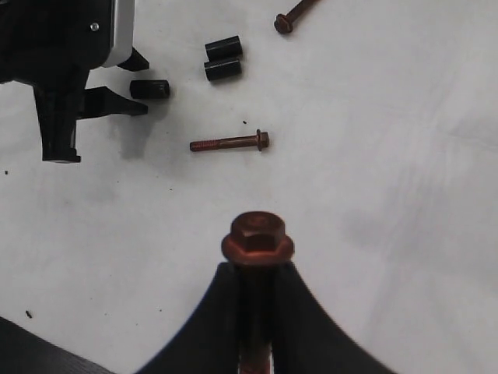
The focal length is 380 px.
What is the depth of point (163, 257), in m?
0.349
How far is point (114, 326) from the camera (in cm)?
33.9
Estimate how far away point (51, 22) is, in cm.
22.7
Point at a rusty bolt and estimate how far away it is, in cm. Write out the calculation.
Pixel: (258, 241)
Opposite edges: (257, 212), (257, 265)
Size in pixels = 265 - 212 = 53 px
Physical size ≈ 1.4 cm
Distance = focal length × physical size / size in pixels = 380 × 1.4 / 53 = 10.0 cm
